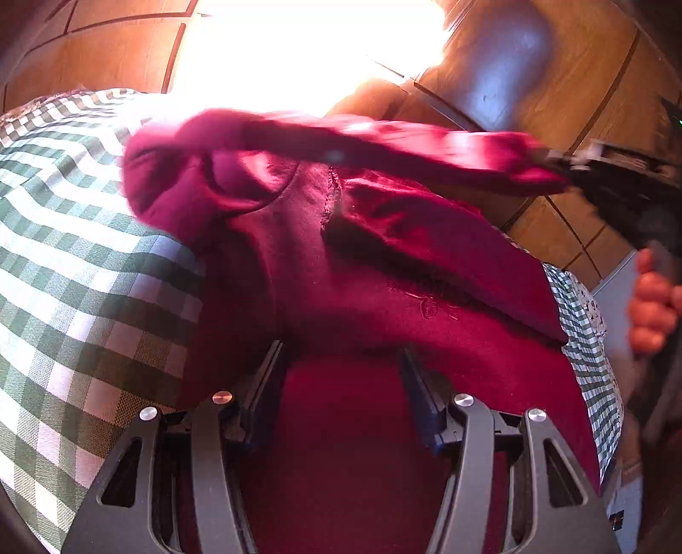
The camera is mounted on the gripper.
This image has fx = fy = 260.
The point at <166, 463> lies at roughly 5 cm from the camera.
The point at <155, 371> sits 8 cm from the camera.
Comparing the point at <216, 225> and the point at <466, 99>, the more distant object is the point at <466, 99>.
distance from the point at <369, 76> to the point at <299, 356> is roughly 43 cm
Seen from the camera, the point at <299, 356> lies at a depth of 13 cm.
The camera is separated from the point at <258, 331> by 12 cm.
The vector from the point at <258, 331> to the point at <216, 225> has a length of 7 cm.
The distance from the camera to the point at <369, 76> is 33 cm.
